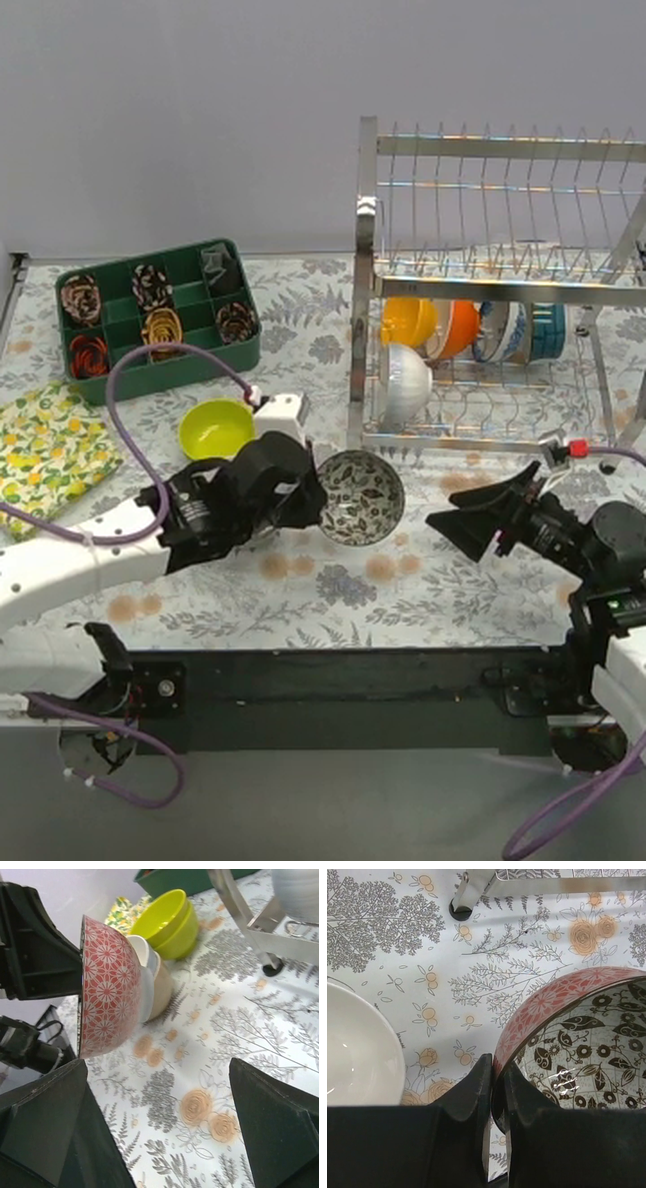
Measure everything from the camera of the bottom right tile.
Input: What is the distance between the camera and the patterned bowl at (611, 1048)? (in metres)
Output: About 0.173 metres
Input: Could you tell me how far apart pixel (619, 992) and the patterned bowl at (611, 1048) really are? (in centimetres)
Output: About 4.2 centimetres
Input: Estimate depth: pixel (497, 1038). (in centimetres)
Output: About 28.6 centimetres
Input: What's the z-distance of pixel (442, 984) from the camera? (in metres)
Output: About 0.267 metres
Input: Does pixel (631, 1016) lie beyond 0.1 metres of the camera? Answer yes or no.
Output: Yes
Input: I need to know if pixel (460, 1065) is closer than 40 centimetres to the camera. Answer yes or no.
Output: Yes
